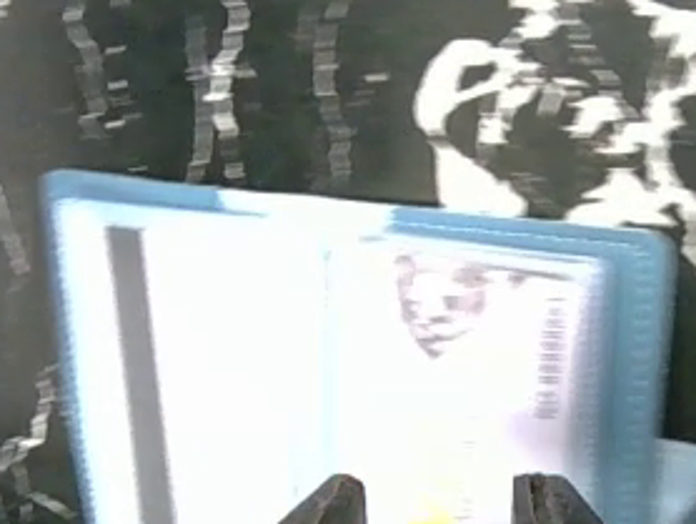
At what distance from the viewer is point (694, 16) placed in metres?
0.164

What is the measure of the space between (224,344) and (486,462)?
0.069 metres

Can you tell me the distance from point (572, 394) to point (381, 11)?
0.082 m

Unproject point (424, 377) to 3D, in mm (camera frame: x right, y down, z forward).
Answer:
(16, 24, 201)

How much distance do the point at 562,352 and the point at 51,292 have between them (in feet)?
0.483

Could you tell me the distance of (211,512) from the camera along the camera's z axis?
0.802 ft

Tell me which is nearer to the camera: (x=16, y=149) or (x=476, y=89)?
(x=476, y=89)

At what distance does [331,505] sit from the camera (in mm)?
128

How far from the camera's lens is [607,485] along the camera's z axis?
18.2cm

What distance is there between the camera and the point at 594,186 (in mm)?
180

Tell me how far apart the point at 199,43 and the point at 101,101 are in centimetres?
3.4

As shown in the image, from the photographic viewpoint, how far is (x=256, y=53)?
0.217 meters

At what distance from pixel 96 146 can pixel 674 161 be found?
0.461 feet

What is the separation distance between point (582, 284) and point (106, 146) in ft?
0.407

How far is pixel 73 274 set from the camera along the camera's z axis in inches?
9.88

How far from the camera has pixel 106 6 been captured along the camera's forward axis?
0.237 metres

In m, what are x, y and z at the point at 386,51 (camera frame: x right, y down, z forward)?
(0.008, -0.041, 0.199)

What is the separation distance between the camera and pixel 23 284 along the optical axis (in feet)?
0.906

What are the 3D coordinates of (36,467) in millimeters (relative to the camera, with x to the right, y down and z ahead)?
(-89, 60, 294)
